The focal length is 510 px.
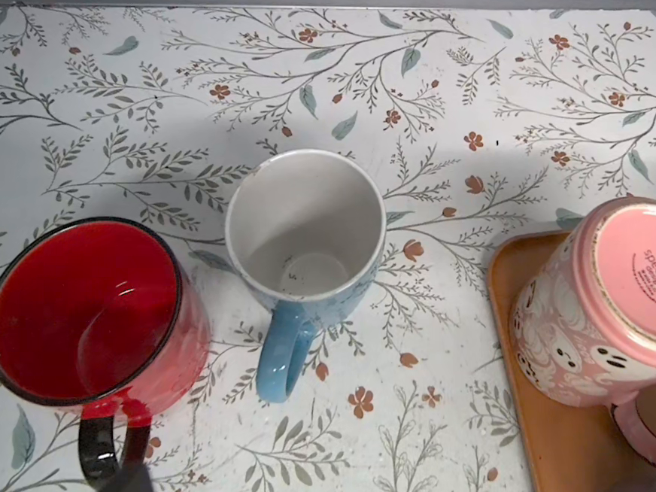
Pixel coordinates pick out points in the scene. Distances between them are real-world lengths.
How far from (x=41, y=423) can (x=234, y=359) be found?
111mm

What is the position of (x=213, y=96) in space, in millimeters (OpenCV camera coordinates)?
(-90, -115, 423)

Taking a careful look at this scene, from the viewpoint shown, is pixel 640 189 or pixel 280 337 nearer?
pixel 280 337

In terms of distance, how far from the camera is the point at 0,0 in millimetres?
491

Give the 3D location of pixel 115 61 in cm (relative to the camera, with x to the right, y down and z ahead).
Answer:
(-17.0, -14.4, 43.8)

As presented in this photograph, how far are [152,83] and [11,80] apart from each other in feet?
0.34

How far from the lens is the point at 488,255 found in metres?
0.36

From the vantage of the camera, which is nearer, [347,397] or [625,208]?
[625,208]

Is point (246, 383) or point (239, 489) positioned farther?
point (246, 383)

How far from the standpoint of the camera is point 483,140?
1.320 feet

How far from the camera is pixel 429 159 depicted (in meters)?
0.40

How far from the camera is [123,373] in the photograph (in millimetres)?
337

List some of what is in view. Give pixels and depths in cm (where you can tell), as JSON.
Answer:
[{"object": "blue-handled mug", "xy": [304, 235]}, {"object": "red mug", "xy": [88, 312], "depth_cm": 34.2}]

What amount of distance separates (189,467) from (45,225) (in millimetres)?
187

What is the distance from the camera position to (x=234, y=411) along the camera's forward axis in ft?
1.09

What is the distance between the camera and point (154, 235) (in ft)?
0.94

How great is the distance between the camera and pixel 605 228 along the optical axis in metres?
0.24
